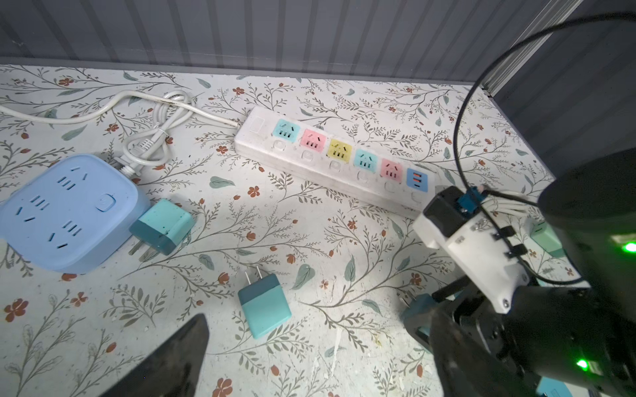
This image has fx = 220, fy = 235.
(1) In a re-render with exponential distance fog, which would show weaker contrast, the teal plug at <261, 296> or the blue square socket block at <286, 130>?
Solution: the blue square socket block
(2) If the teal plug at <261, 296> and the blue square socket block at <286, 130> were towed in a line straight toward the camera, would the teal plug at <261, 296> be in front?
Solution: yes
